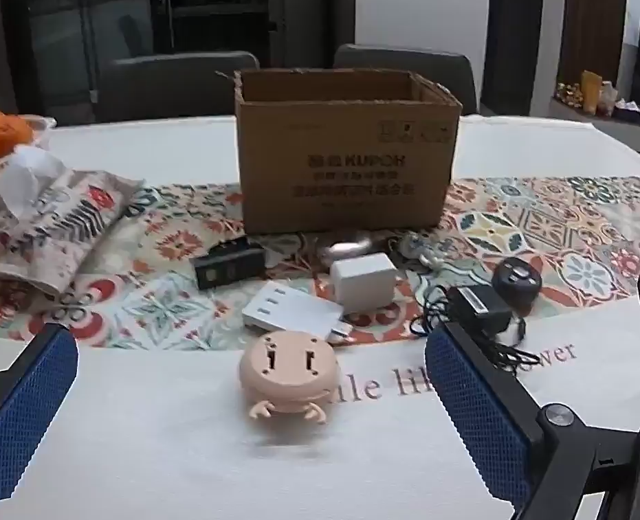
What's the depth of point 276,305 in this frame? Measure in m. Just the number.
0.354
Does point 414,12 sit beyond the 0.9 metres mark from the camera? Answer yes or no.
yes
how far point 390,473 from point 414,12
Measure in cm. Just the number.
163.6
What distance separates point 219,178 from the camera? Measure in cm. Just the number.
56.7
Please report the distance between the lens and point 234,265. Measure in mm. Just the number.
389
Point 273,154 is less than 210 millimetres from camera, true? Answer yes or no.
no
